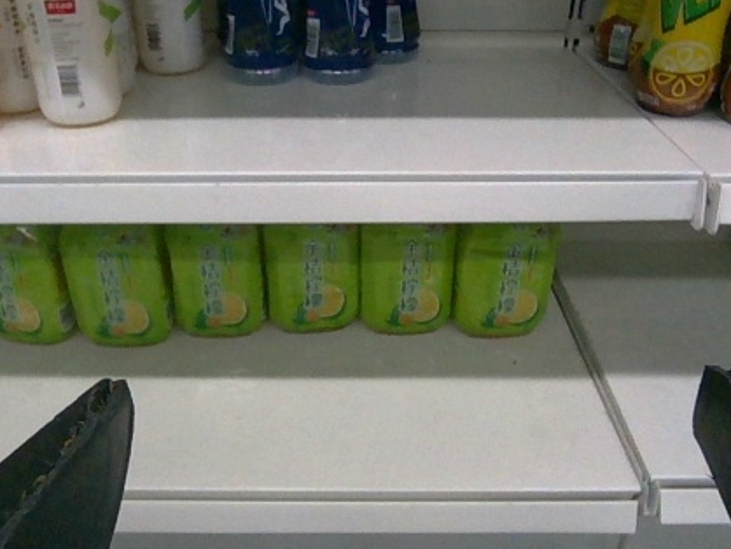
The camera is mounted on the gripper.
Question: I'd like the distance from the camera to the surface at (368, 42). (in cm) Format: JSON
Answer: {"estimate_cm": 65.2}

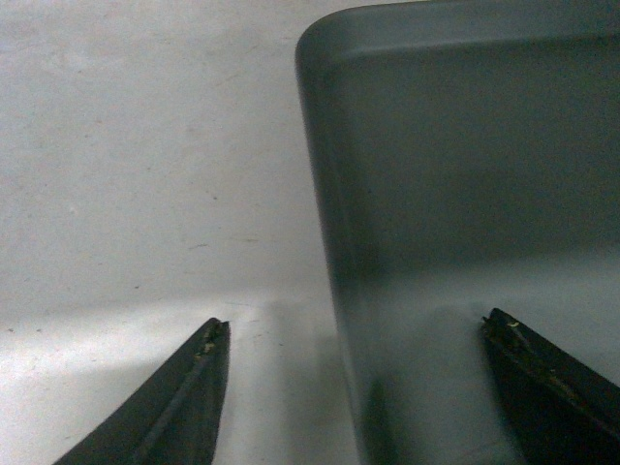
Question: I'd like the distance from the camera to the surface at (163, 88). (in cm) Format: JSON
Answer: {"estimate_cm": 17.3}

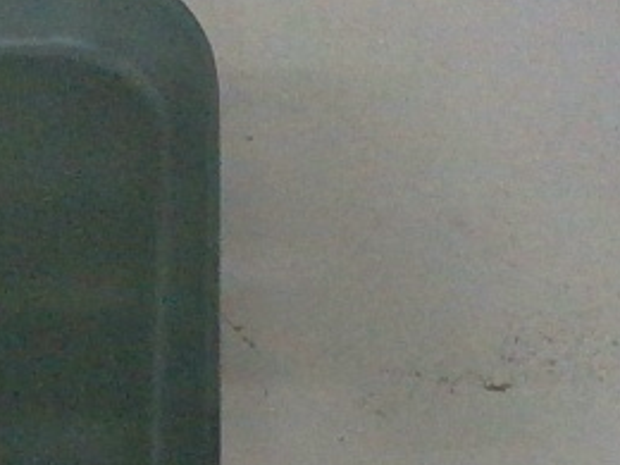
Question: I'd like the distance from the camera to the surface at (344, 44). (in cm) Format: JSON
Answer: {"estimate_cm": 19.5}

